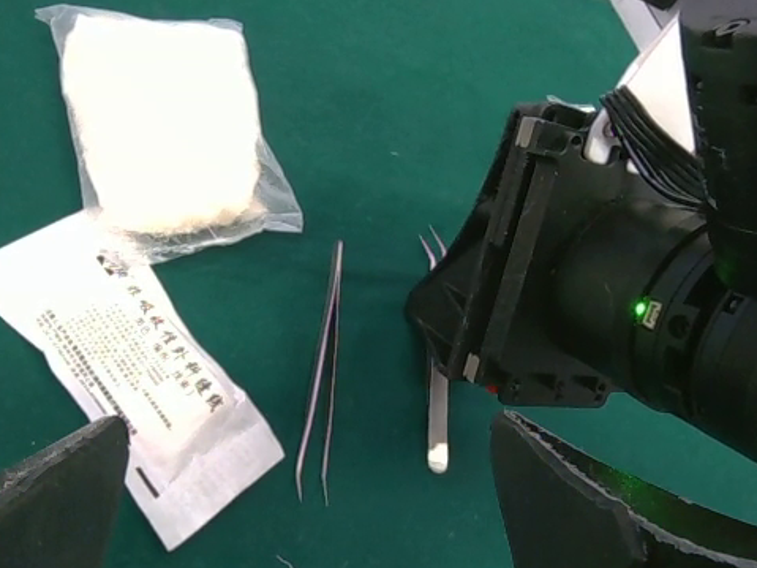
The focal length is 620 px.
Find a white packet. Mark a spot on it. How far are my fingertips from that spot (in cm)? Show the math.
Where the fingertips would meet: at (309, 423), depth ≈ 14.8 cm
White packet: at (106, 328), depth ≈ 23.3 cm
Forward = object depth - fingertip depth = 23.3 - 14.8 = 8.5 cm
Right of the fingertips ≈ -8.2 cm
Down from the fingertips ≈ -2.2 cm
Distance = sqrt(forward^2 + right^2 + down^2) = sqrt(8.5^2 + (-8.2)^2 + (-2.2)^2) = 12.0 cm
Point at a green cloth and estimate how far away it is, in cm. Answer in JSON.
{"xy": [394, 46], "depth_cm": 36.8}
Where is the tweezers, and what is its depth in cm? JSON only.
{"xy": [331, 315], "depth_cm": 28.0}
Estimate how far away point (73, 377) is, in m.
0.223
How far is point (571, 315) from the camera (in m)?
0.188
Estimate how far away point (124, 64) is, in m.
0.264
